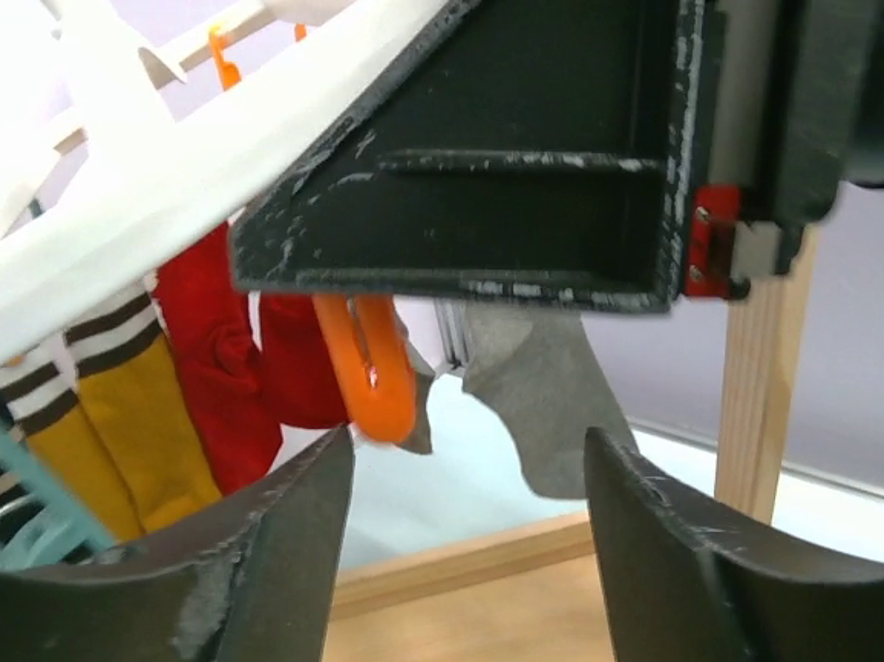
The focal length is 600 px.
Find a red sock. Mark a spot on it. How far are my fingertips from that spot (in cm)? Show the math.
Where the fingertips would meet: pixel (466, 443), depth ≈ 14.9 cm
Red sock: pixel (215, 353), depth ≈ 41.4 cm
Forward = object depth - fingertip depth = 41.4 - 14.9 = 26.5 cm
Right of the fingertips ≈ -17.8 cm
Down from the fingertips ≈ -3.1 cm
Distance = √(forward² + right² + down²) = √(26.5² + (-17.8)² + (-3.1)²) = 32.1 cm
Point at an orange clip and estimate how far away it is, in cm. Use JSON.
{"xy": [218, 42], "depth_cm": 35.8}
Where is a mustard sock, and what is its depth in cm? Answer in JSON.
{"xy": [129, 391], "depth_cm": 38.0}
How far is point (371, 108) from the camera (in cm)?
11.5
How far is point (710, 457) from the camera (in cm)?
67.2
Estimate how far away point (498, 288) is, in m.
0.117
